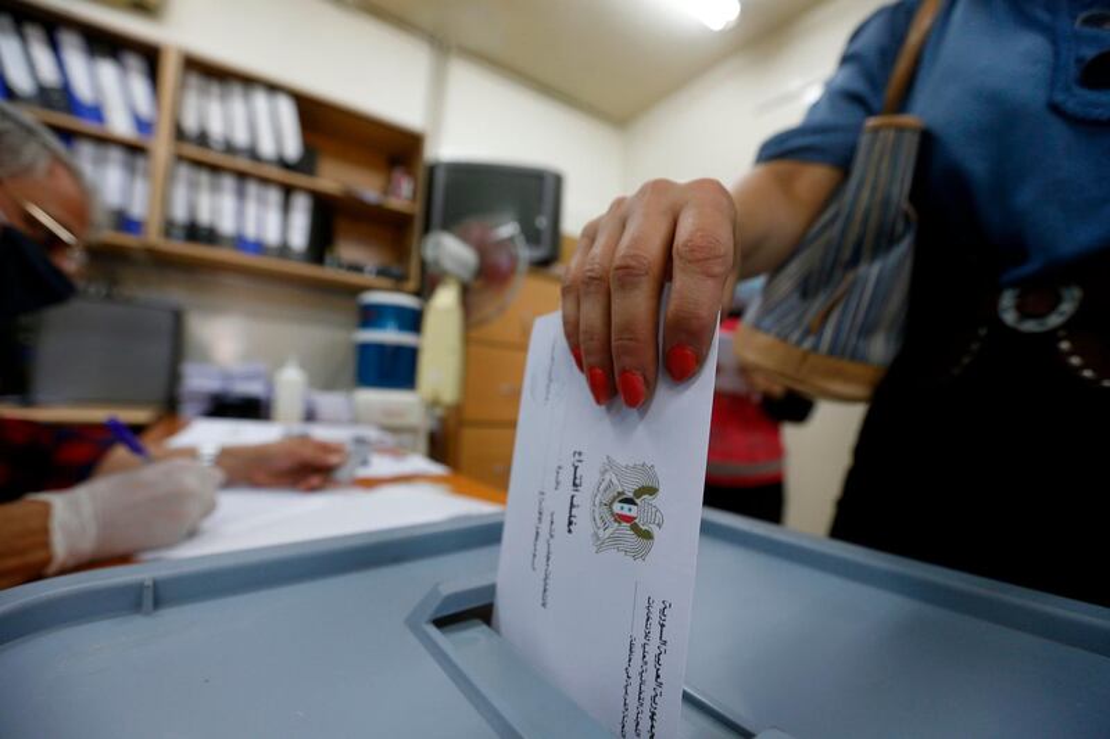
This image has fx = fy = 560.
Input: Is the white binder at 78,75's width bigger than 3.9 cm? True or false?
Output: True
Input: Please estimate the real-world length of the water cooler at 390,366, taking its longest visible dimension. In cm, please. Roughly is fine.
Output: 46 cm
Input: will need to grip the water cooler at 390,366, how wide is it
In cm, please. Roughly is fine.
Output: 17 cm
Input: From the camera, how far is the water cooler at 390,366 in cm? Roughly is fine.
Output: 164 cm
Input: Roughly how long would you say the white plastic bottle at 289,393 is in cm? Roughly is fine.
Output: 18 cm
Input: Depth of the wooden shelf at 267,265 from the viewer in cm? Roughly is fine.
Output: 166 cm
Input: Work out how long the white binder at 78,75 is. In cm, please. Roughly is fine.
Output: 26 cm
